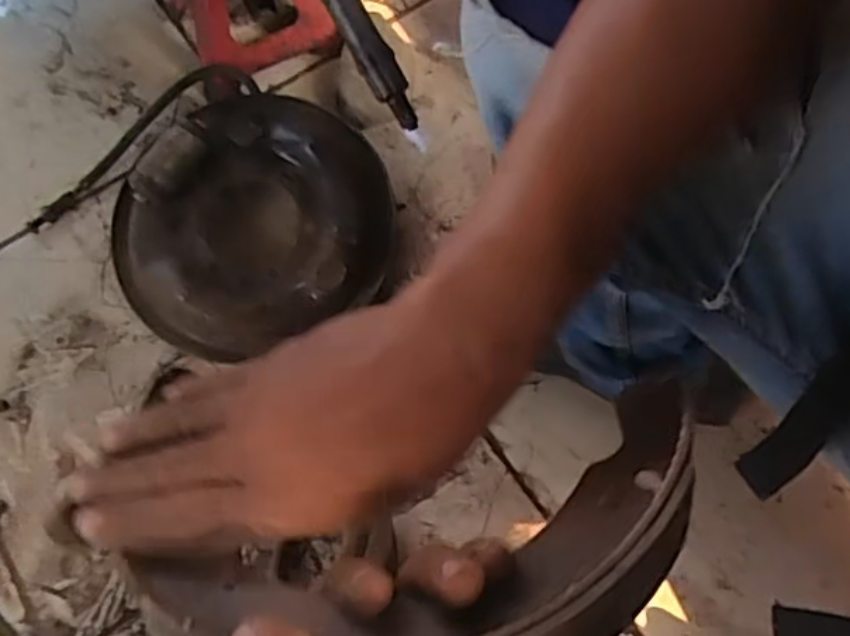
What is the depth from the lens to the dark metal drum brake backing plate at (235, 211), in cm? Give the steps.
Opposite edges: (111, 227), (393, 227)
Physical size across the view: about 27.2 cm
Size in the image = 393 - 111 = 282 px
Focal length: about 790 px
Distance from the camera = focal length * physical size / size in the image = 790 * 27.2 / 282 = 76.2 cm
